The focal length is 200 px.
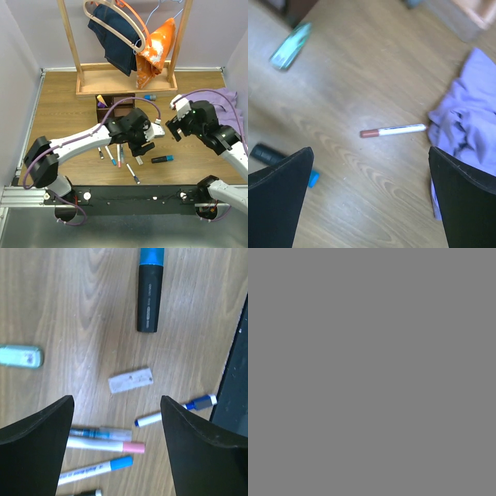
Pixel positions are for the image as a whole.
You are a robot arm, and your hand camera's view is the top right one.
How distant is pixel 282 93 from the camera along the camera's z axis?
1.073 ft

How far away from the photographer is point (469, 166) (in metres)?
0.102

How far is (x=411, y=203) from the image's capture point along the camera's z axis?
14.59 inches

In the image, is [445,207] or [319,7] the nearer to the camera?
[445,207]

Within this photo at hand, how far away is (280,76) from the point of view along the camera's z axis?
0.327 meters

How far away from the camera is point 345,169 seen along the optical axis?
1.135 ft

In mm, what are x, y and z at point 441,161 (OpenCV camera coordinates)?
(41, 22, 119)

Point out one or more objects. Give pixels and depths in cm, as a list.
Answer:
- white pen (393, 129): 35.7 cm
- purple cloth (485, 134): 32.2 cm

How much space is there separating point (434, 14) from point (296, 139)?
0.346 metres

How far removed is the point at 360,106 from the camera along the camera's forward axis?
0.354 m

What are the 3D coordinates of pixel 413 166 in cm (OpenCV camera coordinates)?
(7.7, 7.8, 37.4)

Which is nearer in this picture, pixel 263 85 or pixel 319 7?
pixel 263 85

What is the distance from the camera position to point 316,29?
341mm

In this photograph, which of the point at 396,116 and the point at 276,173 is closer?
the point at 276,173

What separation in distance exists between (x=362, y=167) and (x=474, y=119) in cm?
20.1

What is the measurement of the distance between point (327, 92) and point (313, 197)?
0.175m

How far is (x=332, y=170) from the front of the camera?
342mm

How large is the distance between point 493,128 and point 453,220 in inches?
10.70
